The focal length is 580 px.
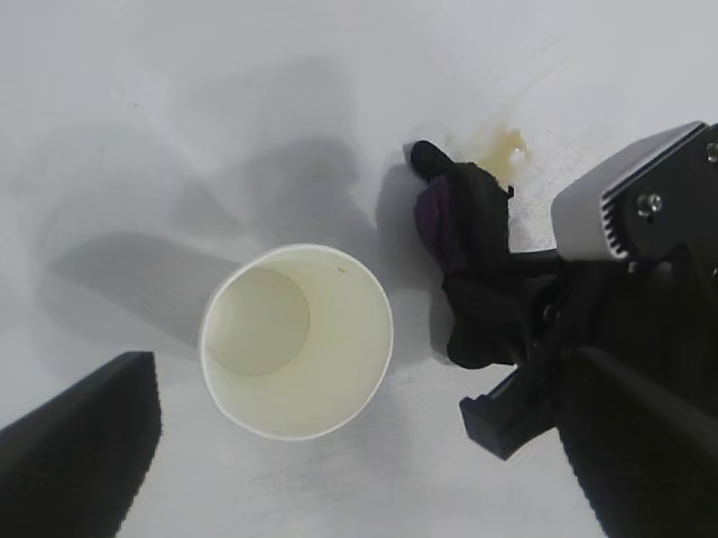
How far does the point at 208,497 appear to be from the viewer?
0.259m

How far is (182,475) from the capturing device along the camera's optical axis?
0.255 metres

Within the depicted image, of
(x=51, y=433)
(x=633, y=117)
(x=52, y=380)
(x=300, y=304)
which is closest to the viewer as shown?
(x=51, y=433)

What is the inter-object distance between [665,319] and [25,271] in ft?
0.764

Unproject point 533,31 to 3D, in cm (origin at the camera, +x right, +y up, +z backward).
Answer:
(9.6, 12.8, -33.4)

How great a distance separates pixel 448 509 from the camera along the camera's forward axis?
311 mm

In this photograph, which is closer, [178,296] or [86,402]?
[86,402]

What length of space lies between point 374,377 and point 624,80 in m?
0.254

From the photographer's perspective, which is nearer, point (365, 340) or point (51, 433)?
point (51, 433)

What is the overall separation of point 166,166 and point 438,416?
0.606ft

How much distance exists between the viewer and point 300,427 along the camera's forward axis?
0.702 ft

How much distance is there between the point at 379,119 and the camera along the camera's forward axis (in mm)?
295

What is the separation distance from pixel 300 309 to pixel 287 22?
13.6 cm

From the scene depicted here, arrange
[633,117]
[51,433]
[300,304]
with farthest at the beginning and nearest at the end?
[633,117]
[300,304]
[51,433]

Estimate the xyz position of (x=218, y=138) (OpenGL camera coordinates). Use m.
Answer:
(-0.067, 0.052, -0.262)

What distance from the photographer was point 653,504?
0.300 feet

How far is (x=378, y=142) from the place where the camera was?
0.966ft

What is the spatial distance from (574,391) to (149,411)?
3.38 inches

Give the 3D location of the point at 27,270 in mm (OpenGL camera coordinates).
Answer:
(-134, -6, -232)

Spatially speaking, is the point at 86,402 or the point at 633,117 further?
the point at 633,117

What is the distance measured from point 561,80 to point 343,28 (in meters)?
0.137

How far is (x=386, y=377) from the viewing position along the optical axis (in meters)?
0.296

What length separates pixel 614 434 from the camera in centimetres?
10.3
